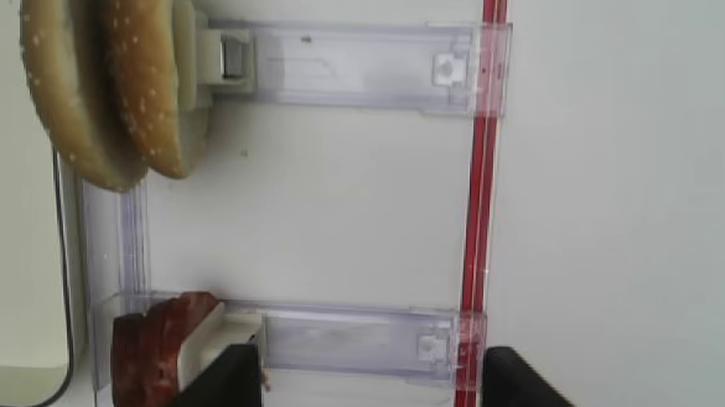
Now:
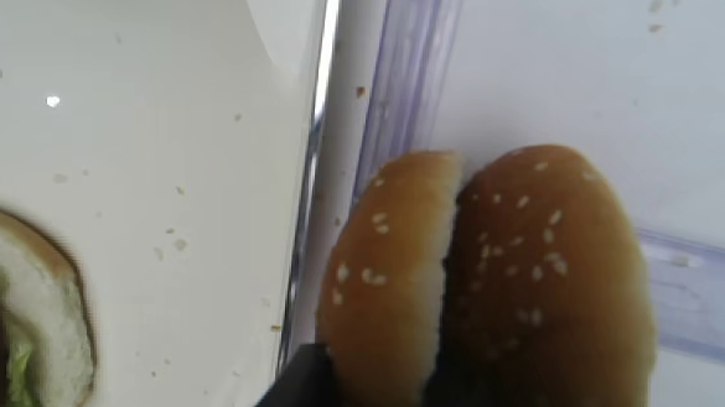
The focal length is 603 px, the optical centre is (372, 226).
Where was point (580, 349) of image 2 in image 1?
out of view
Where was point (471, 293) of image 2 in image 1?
out of view
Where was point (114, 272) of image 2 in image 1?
out of view
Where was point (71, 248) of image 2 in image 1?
out of view
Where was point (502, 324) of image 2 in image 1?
out of view
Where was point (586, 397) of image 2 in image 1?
[142, 4]
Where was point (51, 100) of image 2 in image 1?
out of view
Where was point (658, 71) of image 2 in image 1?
out of view
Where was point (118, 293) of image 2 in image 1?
out of view
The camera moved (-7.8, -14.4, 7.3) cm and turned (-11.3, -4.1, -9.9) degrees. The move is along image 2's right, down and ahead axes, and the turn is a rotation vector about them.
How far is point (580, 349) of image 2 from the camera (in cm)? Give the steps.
Same point in image 1: out of view, so can't triangulate
Depth by eye ≈ 10.2 cm
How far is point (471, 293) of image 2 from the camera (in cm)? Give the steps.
Same point in image 1: out of view, so can't triangulate
Depth by eye ≈ 11.8 cm
